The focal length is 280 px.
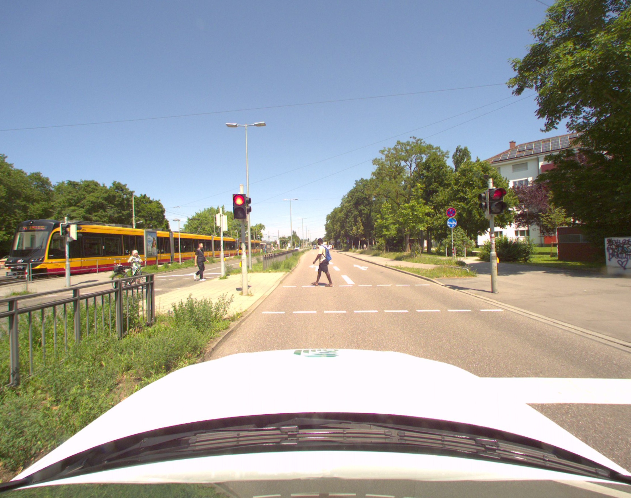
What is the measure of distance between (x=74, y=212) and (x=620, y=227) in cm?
7049

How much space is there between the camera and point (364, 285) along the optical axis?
10295 millimetres

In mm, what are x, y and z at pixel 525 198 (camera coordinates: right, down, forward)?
(23116, -5540, 30585)

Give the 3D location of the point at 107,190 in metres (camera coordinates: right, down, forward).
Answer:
(-39.49, -10.95, 51.67)

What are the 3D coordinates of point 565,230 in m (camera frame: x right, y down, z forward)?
(16.39, -1.18, 18.31)

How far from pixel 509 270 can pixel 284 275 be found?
10.5 m

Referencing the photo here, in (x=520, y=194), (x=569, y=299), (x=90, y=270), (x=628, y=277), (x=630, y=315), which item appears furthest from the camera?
(x=520, y=194)

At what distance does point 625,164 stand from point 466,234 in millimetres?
16956

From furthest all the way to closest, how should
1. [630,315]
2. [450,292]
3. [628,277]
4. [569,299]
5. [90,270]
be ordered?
[90,270] → [628,277] → [450,292] → [569,299] → [630,315]

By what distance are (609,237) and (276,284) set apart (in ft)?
40.9

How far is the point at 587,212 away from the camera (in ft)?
39.6

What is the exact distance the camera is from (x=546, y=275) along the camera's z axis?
10807mm

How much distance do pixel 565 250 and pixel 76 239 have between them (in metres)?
28.5

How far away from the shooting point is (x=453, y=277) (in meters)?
11.3

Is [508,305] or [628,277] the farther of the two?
[628,277]

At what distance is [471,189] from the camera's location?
28140 millimetres

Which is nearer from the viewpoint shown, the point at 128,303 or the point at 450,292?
the point at 128,303

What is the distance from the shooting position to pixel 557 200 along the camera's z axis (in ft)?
47.0

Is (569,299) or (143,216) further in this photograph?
(143,216)

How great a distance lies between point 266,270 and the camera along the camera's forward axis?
15.8 meters

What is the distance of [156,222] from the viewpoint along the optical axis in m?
69.2

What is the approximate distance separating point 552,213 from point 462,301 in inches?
836

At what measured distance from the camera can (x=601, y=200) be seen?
1145 centimetres
